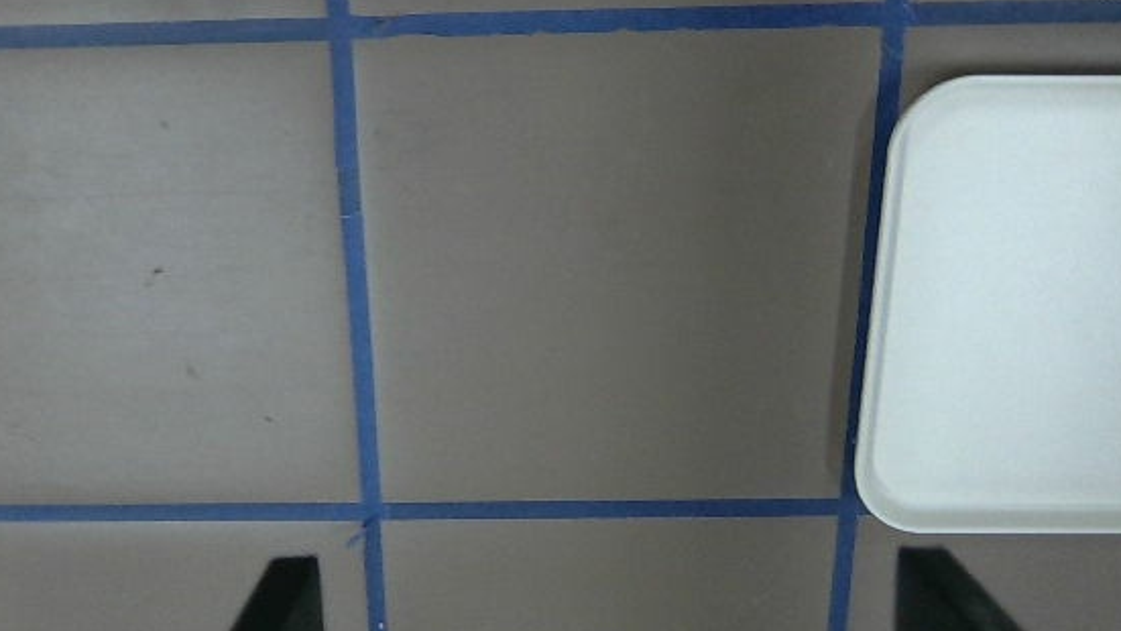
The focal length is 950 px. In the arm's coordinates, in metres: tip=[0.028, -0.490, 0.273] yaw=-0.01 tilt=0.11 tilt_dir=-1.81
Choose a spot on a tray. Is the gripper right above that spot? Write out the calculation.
Tray: at (1038, 294)
Going straight down, the gripper lands at: (575, 223)
Gap right in the picture ≈ 0.213 m
Gap up in the picture ≈ -0.038 m
Picture right, in the arm's axes = (cos(yaw), sin(yaw)) = (cos(-0.01), sin(-0.01)) = (1.000, -0.010)
Picture up, in the arm's axes = (-sin(yaw), cos(yaw)) = (0.010, 1.000)
Move = gap right · picture right + gap up · picture up = 0.213 · (1.000, -0.010) + (-0.038) · (0.010, 1.000) = (0.213, -0.040) m
Target = tip + move = (0.028, -0.490) + (0.213, -0.040) = (0.241, -0.530) m
Distance to move = √(0.213² + (-0.040)²) = 0.217 m
Lined up (within 0.02 m)? 0.217 ≥ 0.02, so no
